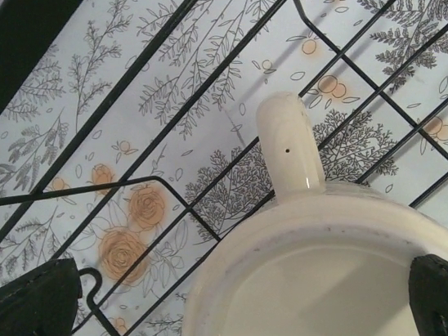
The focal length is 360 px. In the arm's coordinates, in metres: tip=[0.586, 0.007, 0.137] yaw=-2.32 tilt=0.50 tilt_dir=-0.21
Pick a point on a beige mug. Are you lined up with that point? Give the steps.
Beige mug: at (328, 280)
Going straight down, the gripper lands at: (247, 269)
Offset right in the picture ≈ 0.022 m
Offset up in the picture ≈ -0.005 m
Picture right, in the arm's axes = (cos(yaw), sin(yaw)) = (cos(-2.32), sin(-2.32)) = (-0.681, -0.732)
Picture up, in the arm's axes = (-sin(yaw), cos(yaw)) = (0.732, -0.681)
Move = offset right × picture right + offset up × picture up = 0.022 × (-0.681, -0.732) + (-0.005) × (0.732, -0.681) = (-0.019, -0.013) m
Goal = tip + move = (0.586, 0.007) + (-0.019, -0.013) = (0.567, -0.006) m
Distance to move = √((-0.019)² + (-0.013)²) = 0.023 m
Lined up (within 0.02 m)? 0.023 ≥ 0.02, so no
